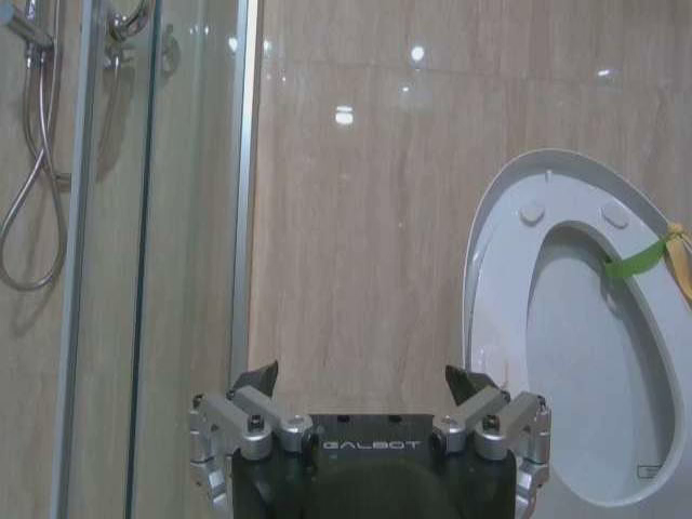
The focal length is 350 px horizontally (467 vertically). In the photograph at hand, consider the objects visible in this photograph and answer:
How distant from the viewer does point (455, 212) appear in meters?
0.85

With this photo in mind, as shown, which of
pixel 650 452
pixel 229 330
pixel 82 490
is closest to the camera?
pixel 82 490

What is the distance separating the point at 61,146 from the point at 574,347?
3.612 feet

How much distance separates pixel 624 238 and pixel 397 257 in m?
0.44

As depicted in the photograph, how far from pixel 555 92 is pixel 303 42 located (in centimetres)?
63.6

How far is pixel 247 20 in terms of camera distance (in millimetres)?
838

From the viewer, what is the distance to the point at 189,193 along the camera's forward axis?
0.58 m

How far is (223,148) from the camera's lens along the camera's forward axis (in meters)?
0.74

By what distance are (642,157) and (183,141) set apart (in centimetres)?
104.6

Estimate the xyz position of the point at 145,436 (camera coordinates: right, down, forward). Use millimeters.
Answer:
(-266, 170, 457)

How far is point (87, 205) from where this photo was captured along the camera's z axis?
1.279ft

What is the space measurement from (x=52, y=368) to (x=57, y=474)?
625 millimetres

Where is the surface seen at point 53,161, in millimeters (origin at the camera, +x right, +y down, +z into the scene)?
(-674, -174, 800)

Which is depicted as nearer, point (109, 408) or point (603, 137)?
point (109, 408)

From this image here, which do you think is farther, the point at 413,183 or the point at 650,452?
the point at 413,183

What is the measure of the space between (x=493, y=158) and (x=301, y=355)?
59.1 cm

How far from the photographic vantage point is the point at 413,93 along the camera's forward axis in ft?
2.83

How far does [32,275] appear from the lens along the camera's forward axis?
0.80 m

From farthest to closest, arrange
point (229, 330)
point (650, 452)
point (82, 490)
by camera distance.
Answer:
point (229, 330)
point (650, 452)
point (82, 490)

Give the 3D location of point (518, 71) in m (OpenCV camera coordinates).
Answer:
(0.427, -0.360, 0.873)

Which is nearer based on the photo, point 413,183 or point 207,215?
point 207,215

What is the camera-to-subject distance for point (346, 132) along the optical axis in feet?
2.81

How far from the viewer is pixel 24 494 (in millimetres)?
771
